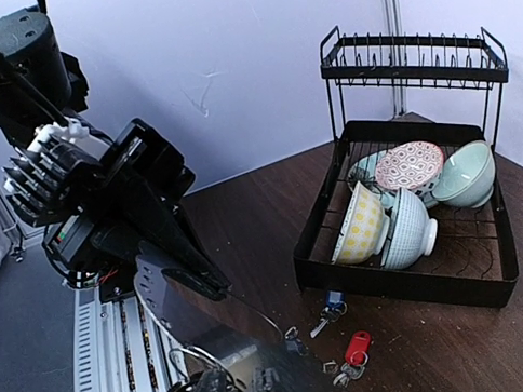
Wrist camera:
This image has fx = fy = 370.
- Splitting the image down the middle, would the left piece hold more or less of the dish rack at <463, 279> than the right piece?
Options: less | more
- less
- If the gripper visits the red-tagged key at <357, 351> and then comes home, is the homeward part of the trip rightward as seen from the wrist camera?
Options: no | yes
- no
